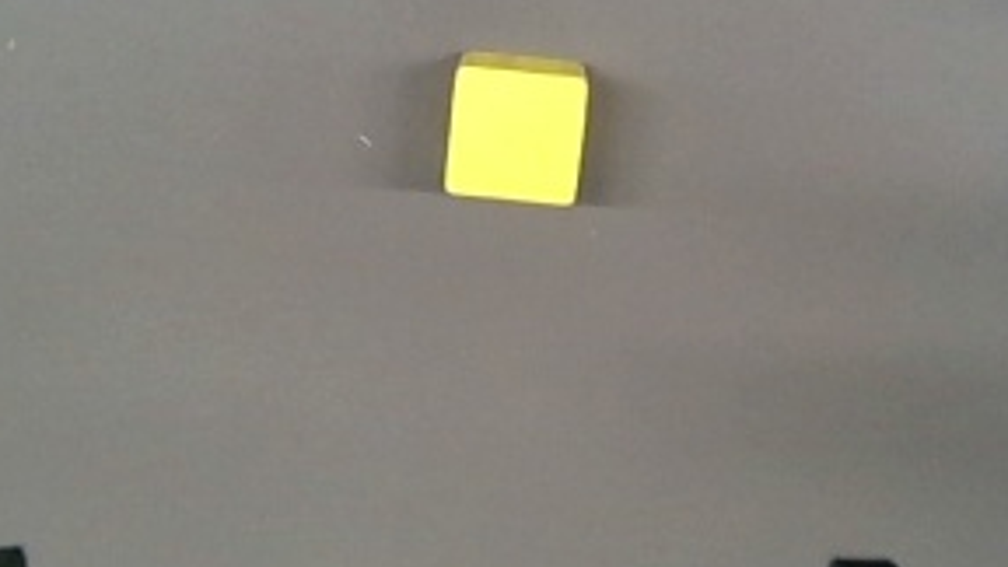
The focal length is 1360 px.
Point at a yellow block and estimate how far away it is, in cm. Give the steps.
Pixel: (516, 110)
Endpoints: (509, 201), (524, 58)
Size in the image = sqrt((524 - 509)**2 + (201 - 58)**2) = 144 px
Actual size ~ 5.4 cm
Depth = focal length * actual size / size in the image = 1360 * 5.4 / 144 = 51.0 cm
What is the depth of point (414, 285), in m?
0.57
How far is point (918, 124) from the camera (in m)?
0.55
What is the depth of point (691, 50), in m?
0.55
